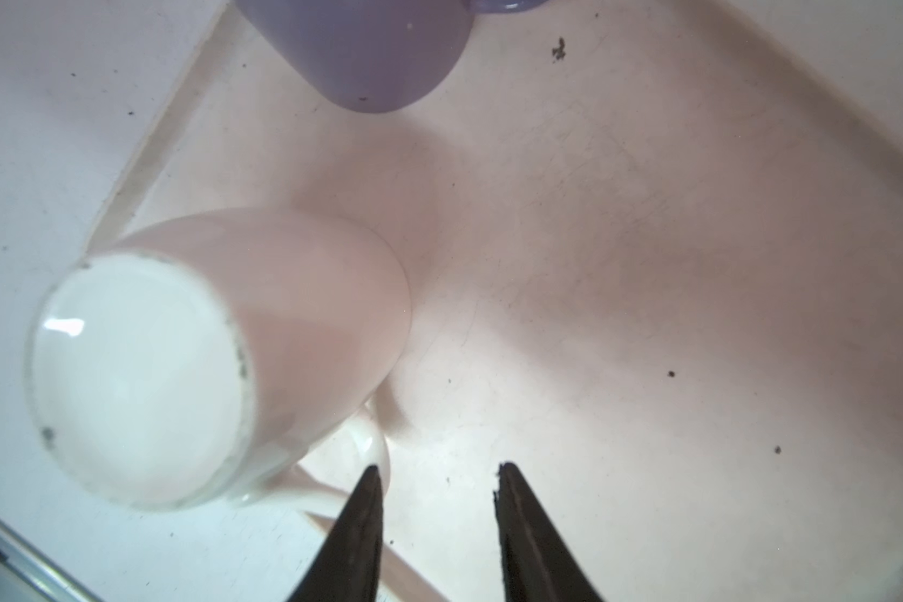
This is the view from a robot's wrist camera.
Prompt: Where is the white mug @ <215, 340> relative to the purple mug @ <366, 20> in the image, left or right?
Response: Left.

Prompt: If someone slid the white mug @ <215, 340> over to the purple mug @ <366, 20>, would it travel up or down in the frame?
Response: Up.

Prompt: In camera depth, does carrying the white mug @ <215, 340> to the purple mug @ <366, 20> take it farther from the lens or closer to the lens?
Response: Farther.

